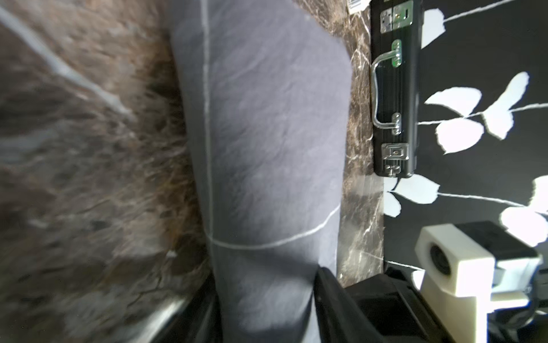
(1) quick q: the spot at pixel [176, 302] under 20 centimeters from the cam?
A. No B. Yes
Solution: B. Yes
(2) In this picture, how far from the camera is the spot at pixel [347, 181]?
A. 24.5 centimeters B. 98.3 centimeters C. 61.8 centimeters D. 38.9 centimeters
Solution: A. 24.5 centimeters
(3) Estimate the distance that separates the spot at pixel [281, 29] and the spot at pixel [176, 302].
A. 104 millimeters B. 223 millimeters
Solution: A. 104 millimeters
